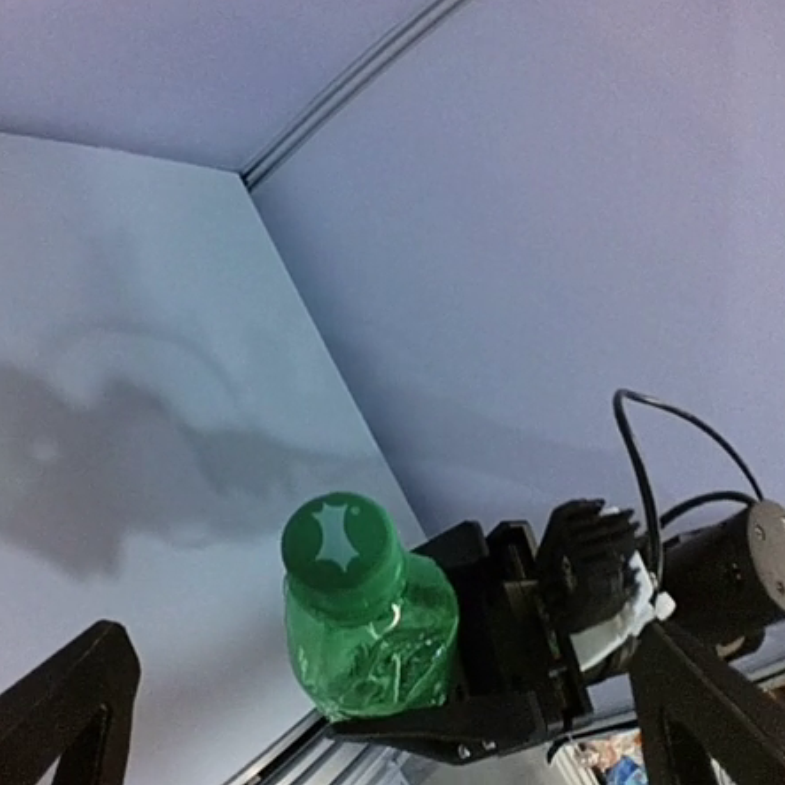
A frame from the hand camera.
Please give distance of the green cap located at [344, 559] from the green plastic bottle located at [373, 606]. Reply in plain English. Looks like 1.8 centimetres.
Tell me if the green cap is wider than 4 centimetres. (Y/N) N.
